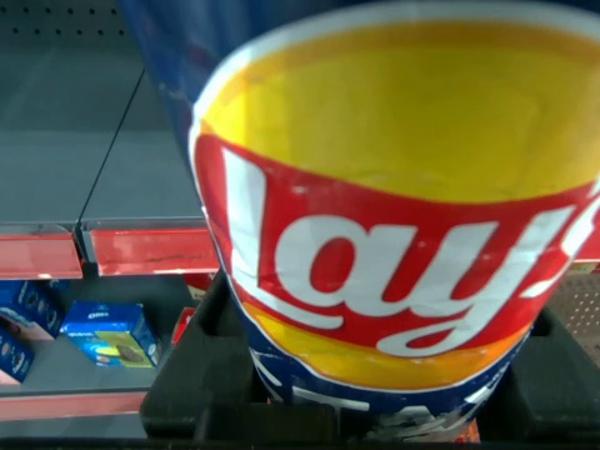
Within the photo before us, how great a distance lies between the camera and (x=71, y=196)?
36.7cm

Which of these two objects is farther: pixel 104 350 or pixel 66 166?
pixel 104 350

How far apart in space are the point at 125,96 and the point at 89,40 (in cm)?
15.0

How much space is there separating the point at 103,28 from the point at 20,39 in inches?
3.98

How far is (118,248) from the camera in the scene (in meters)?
0.35

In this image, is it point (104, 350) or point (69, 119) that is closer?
point (69, 119)

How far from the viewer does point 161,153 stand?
392 millimetres

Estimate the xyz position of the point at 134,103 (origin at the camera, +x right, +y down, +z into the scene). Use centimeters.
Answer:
(-17.3, -12.9, 44.8)

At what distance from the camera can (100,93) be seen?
465 millimetres

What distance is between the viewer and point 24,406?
2.128 feet

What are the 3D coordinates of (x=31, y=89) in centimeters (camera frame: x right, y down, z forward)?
(-29.4, -15.0, 47.7)

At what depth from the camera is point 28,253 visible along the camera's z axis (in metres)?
0.35

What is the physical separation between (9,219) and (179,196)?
138mm

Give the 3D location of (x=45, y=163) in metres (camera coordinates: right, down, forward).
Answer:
(-0.233, -0.057, 0.397)

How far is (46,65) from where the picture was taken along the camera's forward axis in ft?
1.66

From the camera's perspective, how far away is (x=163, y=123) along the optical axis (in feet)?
1.38

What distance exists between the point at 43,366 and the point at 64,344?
0.04 m

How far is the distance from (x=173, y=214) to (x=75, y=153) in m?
0.14

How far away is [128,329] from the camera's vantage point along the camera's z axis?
0.58 metres

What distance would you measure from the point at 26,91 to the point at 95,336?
0.32 meters

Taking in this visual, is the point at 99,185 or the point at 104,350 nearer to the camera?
the point at 99,185
